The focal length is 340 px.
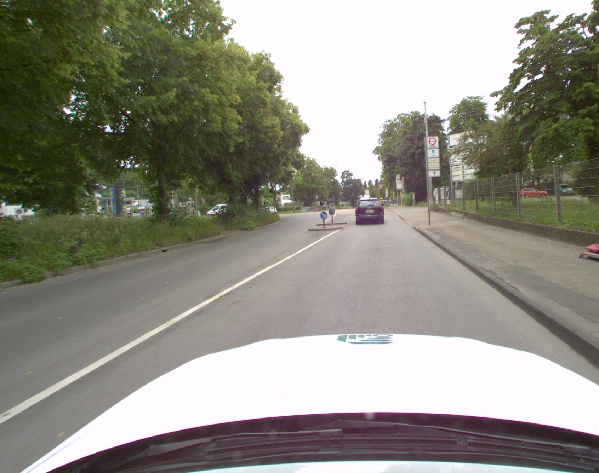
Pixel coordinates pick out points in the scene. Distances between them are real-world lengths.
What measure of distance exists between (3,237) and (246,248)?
6.35 meters

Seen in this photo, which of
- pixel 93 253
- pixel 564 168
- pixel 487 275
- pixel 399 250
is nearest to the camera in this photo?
pixel 487 275

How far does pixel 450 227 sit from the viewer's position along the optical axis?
1419 cm

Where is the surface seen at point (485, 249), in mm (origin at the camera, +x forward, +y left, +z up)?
(8335, -4871, -373)

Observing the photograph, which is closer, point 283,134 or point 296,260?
point 296,260

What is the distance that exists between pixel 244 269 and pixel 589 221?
847 centimetres

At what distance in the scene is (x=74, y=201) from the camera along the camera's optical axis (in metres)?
26.3

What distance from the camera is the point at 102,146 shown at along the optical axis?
60.0ft

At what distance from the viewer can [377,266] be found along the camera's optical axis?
7900mm

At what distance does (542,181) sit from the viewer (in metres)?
8.85

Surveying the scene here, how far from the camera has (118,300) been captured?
671cm

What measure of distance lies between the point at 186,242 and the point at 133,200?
35.3 metres

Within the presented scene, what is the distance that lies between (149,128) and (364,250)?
9.77 m

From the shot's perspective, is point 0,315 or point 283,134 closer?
point 0,315

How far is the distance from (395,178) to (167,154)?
47.5 metres

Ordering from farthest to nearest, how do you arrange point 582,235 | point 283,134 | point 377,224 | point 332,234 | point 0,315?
point 283,134, point 377,224, point 332,234, point 582,235, point 0,315

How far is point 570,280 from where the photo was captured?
484cm

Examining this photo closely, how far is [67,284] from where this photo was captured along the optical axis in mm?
8752

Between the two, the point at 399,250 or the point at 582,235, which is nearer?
the point at 582,235

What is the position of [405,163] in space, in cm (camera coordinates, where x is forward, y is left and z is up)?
(4149, -1362, 911)

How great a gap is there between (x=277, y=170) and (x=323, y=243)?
25.0 metres

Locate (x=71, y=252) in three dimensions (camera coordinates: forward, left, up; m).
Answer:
(11.22, 6.31, -0.39)

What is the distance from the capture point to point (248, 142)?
22616 millimetres
